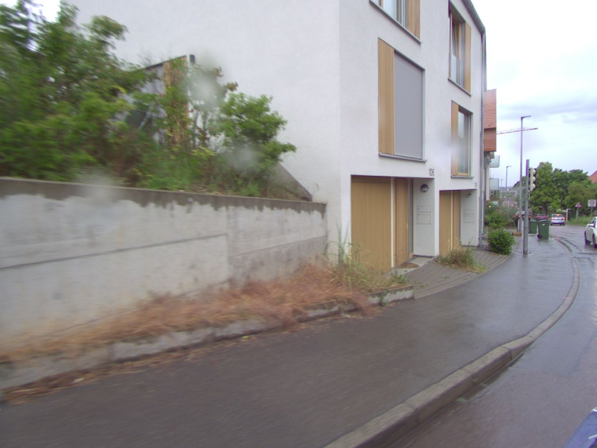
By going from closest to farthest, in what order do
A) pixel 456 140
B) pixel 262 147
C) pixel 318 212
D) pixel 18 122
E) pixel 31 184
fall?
pixel 31 184
pixel 18 122
pixel 262 147
pixel 318 212
pixel 456 140

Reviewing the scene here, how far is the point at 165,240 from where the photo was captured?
4.23 m

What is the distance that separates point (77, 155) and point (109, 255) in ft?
3.46

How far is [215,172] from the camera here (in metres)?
6.59

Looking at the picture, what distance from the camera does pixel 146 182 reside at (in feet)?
15.3

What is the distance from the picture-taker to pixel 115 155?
4514 mm

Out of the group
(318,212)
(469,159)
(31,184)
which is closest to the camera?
(31,184)

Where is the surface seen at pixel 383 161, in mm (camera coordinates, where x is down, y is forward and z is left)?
(-1290, 8369, -1835)

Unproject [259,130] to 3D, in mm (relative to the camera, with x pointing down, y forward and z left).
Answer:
(-1395, 6032, 615)

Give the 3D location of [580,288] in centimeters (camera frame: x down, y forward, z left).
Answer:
(132, 830, -597)

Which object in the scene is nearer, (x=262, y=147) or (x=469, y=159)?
(x=262, y=147)

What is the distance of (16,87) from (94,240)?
1.63 m

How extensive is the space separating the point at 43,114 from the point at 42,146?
1.11 feet

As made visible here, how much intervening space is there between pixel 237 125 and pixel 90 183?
2.46m

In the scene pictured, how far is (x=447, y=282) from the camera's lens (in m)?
8.46

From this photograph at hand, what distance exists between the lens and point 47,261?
325cm

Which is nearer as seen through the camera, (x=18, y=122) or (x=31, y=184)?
(x=31, y=184)

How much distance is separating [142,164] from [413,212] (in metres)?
8.85

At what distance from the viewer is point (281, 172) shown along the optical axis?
765 centimetres

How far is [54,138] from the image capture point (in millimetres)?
3878

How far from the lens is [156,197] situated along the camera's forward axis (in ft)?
13.6

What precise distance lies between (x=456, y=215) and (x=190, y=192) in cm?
1185

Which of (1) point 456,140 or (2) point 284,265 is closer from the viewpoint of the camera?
(2) point 284,265
